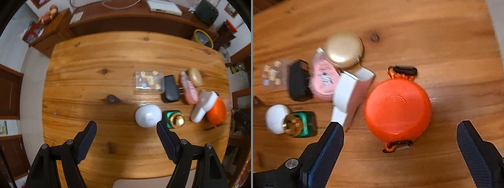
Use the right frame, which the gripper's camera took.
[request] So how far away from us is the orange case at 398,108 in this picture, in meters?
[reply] Somewhere near 0.195 meters.
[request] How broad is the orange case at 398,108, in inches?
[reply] Probably around 2.9 inches.
